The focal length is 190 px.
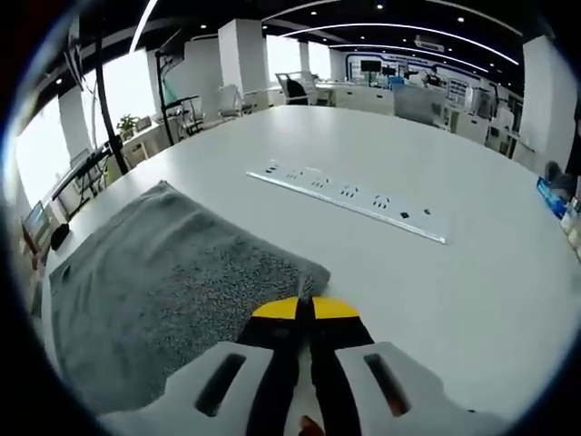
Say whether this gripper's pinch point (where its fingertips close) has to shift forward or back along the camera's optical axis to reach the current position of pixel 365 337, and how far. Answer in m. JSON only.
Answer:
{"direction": "back", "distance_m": 0.061}

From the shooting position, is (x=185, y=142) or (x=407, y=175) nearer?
(x=407, y=175)

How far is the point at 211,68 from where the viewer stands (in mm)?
3345

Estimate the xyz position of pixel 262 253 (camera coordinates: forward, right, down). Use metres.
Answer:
(0.155, -0.031, 0.034)

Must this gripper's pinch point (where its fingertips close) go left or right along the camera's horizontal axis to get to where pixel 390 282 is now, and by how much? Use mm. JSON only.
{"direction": "right", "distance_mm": 62}

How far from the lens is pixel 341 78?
527.3 centimetres

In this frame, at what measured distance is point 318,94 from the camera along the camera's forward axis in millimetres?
2184

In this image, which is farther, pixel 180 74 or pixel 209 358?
pixel 180 74

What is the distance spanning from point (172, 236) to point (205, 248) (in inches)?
2.10

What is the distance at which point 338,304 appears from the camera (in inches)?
3.84

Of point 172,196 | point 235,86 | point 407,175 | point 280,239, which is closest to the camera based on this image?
point 280,239

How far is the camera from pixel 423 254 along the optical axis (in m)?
0.152

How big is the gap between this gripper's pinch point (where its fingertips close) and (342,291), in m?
0.023

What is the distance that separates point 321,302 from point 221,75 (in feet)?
17.230

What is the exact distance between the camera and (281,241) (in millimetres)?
180

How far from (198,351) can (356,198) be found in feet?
0.722

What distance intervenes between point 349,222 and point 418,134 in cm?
43.7

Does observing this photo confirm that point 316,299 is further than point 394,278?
No

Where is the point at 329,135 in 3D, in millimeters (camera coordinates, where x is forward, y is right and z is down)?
(413, 65, -175)

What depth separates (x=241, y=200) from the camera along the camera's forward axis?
0.778 feet

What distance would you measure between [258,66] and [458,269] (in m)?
4.732

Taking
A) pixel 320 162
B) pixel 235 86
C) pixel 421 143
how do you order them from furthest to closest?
pixel 235 86, pixel 421 143, pixel 320 162

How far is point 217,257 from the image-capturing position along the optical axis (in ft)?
0.502

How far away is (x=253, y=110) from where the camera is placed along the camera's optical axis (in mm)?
3454

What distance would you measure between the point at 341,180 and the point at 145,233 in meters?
0.269

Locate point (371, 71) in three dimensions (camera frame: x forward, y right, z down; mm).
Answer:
(3969, 1950, -3863)

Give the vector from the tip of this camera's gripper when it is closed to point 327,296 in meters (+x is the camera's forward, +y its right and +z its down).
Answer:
(0.005, 0.009, 0.007)
